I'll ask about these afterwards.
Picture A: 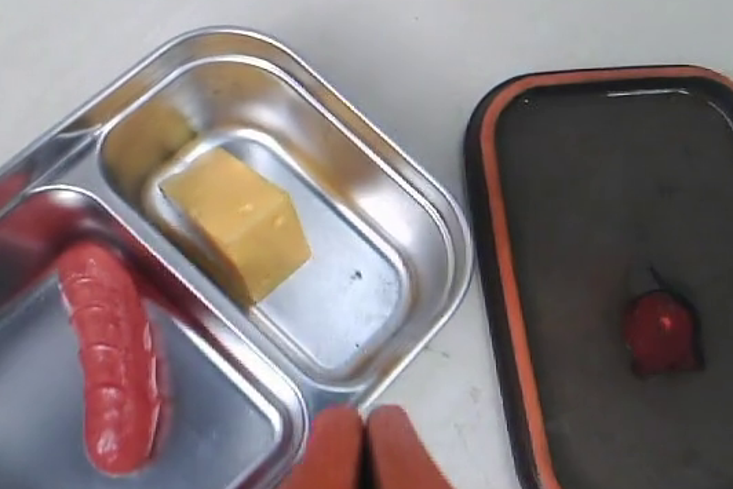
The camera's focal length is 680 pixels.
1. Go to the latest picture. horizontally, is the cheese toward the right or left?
left
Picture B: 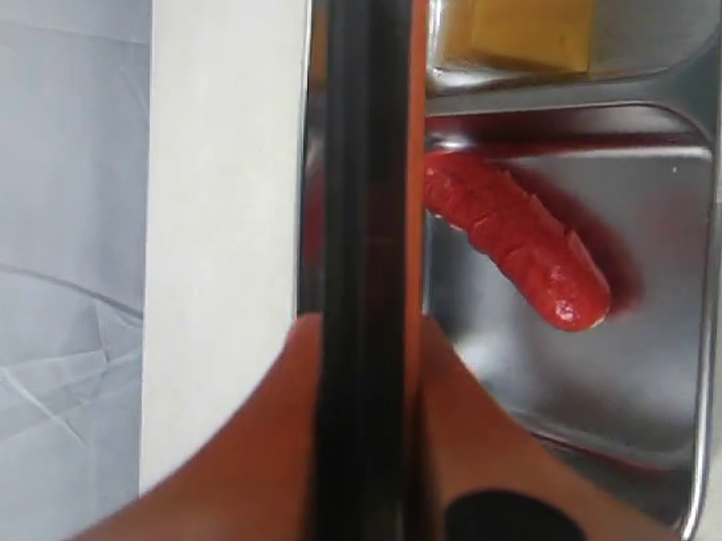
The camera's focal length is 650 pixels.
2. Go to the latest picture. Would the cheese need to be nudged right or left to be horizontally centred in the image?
left
